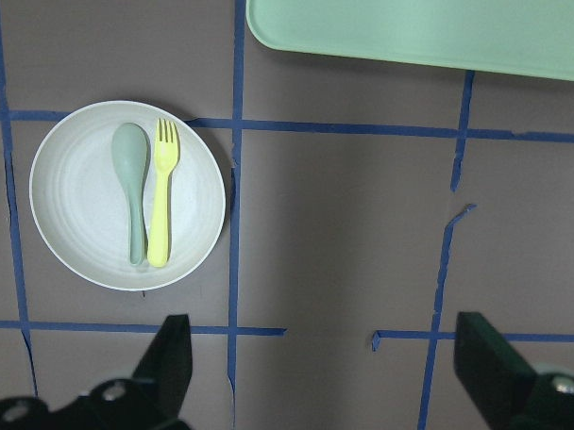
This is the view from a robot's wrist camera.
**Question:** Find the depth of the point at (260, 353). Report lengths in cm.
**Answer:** 52.2 centimeters

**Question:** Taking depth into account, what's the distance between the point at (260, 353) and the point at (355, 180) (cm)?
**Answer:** 23.1 centimeters

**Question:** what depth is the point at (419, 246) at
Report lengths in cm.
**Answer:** 49.4 centimeters

